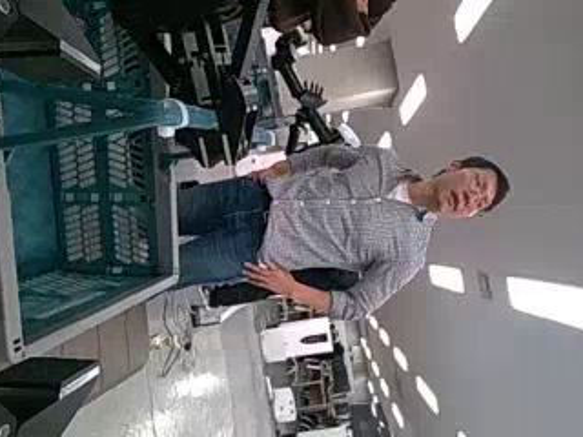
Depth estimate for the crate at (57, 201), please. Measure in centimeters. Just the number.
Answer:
47.9
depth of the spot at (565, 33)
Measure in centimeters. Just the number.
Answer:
232.9
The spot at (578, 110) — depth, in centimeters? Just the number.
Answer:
231.2
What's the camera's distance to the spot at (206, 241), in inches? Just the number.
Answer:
53.6
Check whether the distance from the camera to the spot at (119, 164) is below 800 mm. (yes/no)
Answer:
yes
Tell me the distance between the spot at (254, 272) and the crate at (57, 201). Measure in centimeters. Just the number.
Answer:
91.7
